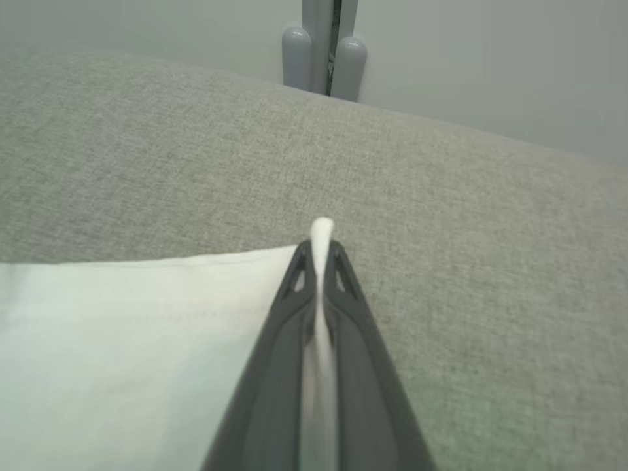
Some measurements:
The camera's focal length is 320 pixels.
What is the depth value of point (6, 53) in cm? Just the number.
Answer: 16.0
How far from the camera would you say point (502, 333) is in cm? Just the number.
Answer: 9.7
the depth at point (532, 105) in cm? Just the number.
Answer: 37.8
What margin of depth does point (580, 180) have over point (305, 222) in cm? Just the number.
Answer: 3.1
